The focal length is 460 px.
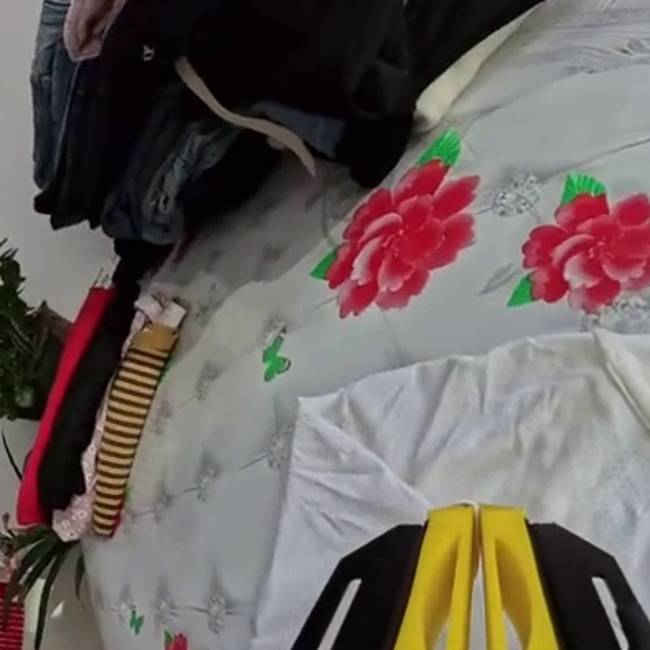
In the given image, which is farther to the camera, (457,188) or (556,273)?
(457,188)

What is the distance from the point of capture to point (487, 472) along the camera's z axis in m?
0.20

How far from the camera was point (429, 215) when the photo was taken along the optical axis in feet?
1.18

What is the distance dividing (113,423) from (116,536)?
168mm

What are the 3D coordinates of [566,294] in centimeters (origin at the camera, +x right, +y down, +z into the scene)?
(12.3, -2.3, 22.9)

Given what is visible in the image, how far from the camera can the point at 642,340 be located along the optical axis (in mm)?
172

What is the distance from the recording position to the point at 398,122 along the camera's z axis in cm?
39.9

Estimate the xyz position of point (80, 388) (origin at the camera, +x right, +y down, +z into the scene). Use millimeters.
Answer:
(-354, 62, 650)

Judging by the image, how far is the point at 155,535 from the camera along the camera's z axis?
0.51m

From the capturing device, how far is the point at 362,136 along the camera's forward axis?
1.354 feet

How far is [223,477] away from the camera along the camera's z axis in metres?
0.42

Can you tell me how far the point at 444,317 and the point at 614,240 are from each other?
0.366 feet

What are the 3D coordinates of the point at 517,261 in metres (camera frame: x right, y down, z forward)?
(0.109, -0.043, 0.268)

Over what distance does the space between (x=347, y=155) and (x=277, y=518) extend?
320mm

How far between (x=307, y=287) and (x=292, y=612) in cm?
28.7

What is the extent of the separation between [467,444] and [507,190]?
0.605 ft

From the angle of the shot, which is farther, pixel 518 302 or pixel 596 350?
pixel 518 302

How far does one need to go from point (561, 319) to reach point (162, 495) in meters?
0.49

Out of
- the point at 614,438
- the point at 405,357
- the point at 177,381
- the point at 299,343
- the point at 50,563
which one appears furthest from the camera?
the point at 50,563

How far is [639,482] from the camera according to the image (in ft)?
0.48

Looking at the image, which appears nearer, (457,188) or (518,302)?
(518,302)

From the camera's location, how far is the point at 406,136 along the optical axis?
41.9 cm

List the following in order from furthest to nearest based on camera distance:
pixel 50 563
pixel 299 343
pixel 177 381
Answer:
1. pixel 50 563
2. pixel 177 381
3. pixel 299 343
